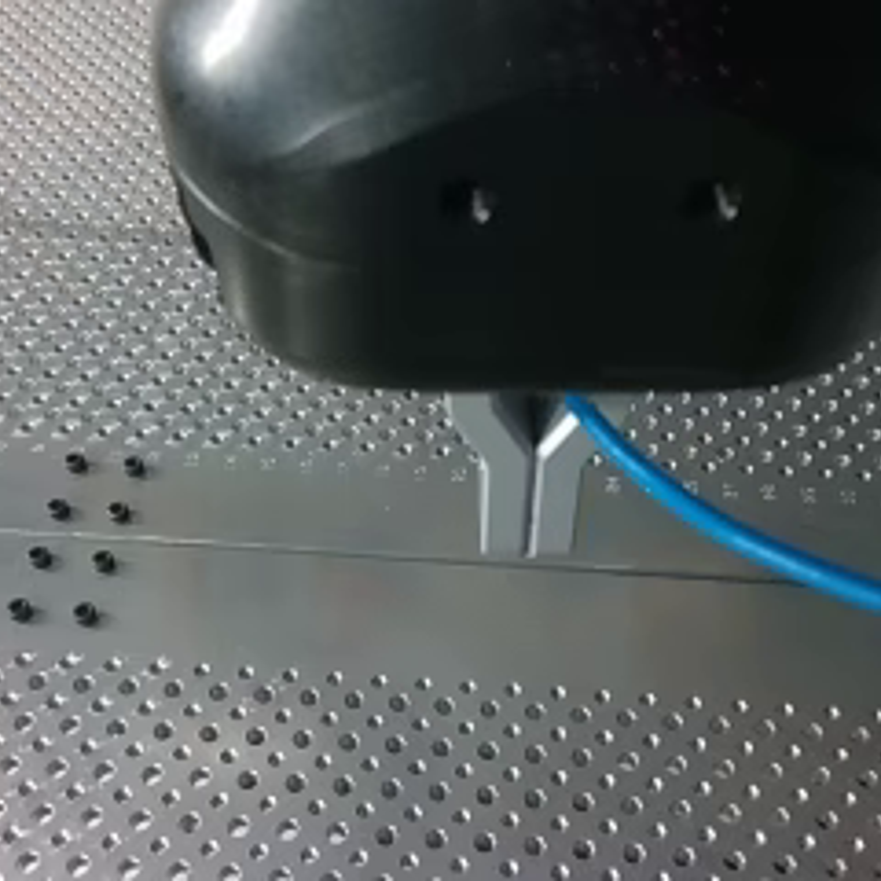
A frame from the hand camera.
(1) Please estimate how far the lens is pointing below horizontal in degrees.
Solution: 48
